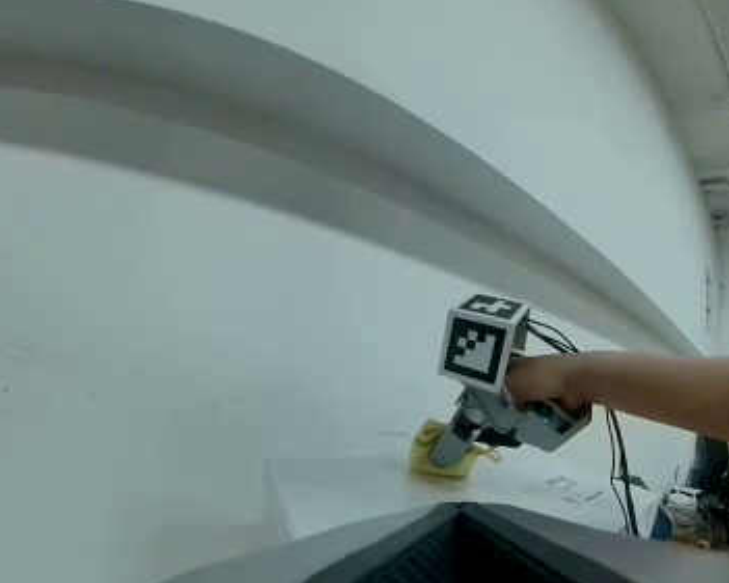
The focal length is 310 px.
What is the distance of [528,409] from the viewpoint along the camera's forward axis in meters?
0.241

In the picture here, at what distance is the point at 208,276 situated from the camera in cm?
47.8

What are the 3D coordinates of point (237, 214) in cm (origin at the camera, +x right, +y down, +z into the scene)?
(-20.0, -12.3, 50.8)

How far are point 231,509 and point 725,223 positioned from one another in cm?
433.2

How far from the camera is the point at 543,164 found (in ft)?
2.034

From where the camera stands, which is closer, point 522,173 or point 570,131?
point 522,173

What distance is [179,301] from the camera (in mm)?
457

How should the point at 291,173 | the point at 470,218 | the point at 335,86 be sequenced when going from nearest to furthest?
the point at 335,86 → the point at 291,173 → the point at 470,218

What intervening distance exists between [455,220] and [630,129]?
1046mm

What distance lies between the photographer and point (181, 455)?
414 mm

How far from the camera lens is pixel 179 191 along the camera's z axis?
1.565 feet

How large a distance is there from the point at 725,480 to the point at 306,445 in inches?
102.94

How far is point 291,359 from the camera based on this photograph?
0.505 meters

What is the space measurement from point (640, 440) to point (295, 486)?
1584 millimetres

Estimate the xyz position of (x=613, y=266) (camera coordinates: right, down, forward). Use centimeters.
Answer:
(68.8, -10.2, 71.6)

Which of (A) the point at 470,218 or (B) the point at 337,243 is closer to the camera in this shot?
(B) the point at 337,243

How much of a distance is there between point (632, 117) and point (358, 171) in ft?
4.360

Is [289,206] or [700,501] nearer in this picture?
[289,206]

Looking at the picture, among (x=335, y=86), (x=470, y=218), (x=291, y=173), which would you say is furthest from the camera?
(x=470, y=218)

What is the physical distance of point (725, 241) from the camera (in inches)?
75.75

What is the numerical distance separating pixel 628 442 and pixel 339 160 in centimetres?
148.9

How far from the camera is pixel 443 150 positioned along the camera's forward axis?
53.4 centimetres

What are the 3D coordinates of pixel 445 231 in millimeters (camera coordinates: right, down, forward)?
(168, -133, 664)
